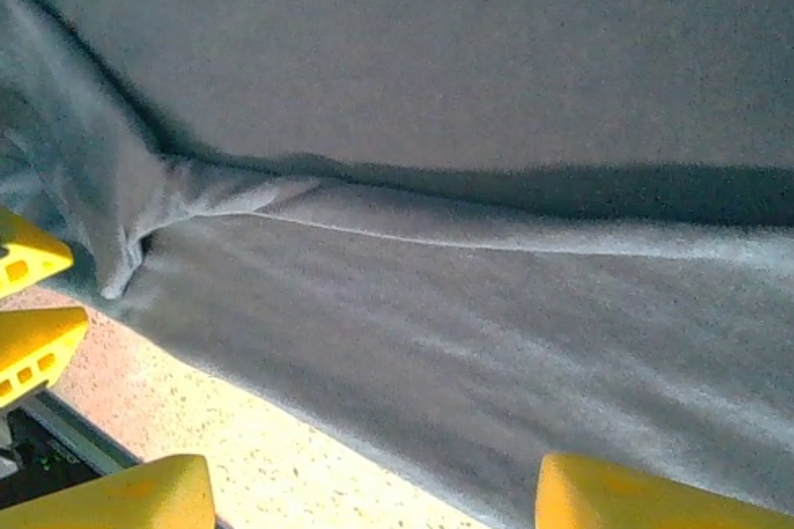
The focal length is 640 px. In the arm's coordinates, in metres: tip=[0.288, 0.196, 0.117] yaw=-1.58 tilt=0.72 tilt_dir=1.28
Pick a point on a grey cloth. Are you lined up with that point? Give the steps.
Grey cloth: pixel (475, 152)
Going straight down, the gripper lands at: (628, 291)
Gap right in the image ≈ -0.048 m
Gap up in the image ≈ 0.034 m
Image right, in the arm's axes = (cos(yaw), sin(yaw)) = (cos(-1.58), sin(-1.58)) = (-0.009, -1.000)
Image up, in the arm's axes = (-sin(yaw), cos(yaw)) = (1.000, -0.009)
Move = gap right × image right + gap up × image up = -0.048 × (-0.009, -1.000) + 0.034 × (1.000, -0.009) = (0.034, 0.048) m
Goal = tip + move = (0.288, 0.196) + (0.034, 0.048) = (0.322, 0.244) m
Length of the move = √(0.034² + 0.048²) = 0.059 m
Lined up (within 0.02 m)? 0.059 ≥ 0.02, so no
